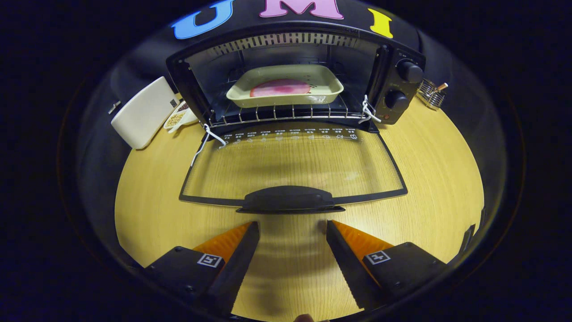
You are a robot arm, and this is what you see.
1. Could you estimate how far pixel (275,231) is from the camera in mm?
161 millimeters.
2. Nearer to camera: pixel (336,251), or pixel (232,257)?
Pixel (232,257).
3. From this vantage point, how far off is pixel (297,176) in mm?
195 millimeters.
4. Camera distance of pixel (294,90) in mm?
177 millimeters.
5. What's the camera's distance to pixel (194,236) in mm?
156 millimeters.
